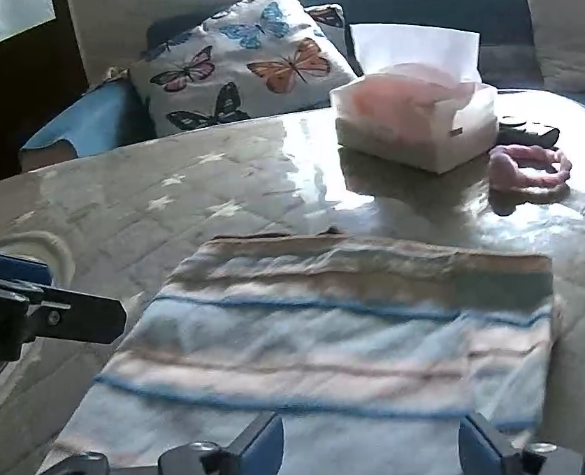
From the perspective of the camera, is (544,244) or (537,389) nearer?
(537,389)

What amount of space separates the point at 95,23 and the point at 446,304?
2.128 metres

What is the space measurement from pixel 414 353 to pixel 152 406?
116mm

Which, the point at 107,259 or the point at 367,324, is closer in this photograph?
the point at 367,324

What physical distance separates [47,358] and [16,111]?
8.079 feet

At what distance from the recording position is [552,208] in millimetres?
323

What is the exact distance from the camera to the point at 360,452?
164 millimetres

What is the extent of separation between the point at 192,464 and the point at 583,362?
0.645 feet

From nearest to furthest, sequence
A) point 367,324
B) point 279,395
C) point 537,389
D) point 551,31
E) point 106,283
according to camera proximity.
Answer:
1. point 537,389
2. point 279,395
3. point 367,324
4. point 106,283
5. point 551,31

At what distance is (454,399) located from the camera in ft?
0.570

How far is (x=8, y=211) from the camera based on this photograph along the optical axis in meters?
0.533

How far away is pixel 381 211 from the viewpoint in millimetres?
358

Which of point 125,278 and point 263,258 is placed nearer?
point 263,258

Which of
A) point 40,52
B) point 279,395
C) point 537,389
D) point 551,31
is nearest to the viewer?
point 537,389

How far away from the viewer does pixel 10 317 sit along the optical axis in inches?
5.99

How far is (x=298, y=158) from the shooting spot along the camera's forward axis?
18.28 inches

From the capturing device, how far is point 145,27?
1.906 meters

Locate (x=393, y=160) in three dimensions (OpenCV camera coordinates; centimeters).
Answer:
(8.2, -6.4, 41.7)

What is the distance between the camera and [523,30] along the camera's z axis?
161.0 centimetres

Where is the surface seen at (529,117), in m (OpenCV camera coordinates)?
(0.227, -0.124, 0.461)

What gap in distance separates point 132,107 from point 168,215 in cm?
134.5

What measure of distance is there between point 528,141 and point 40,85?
2.389 m

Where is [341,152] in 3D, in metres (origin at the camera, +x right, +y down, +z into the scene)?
(0.043, -0.076, 0.460)
